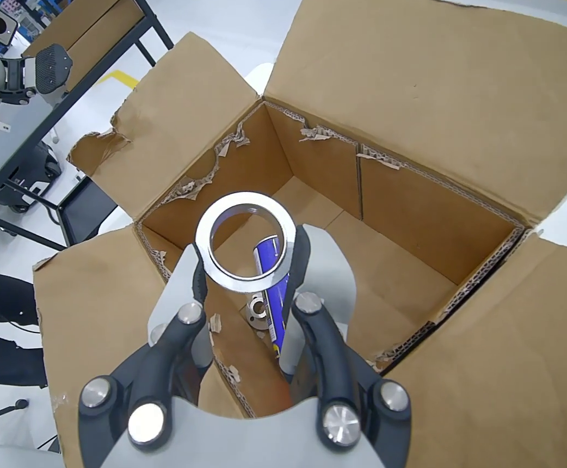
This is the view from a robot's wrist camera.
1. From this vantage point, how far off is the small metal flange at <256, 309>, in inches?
Roughly 15.0 in.
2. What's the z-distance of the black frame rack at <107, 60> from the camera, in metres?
The black frame rack at <107, 60> sits about 0.624 m away.
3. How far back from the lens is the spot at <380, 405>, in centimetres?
6.9 cm, roughly.
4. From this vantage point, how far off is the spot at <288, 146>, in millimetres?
382 mm, roughly.
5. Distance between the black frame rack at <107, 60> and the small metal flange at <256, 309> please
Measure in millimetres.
approx 742 mm
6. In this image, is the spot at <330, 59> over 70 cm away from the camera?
no
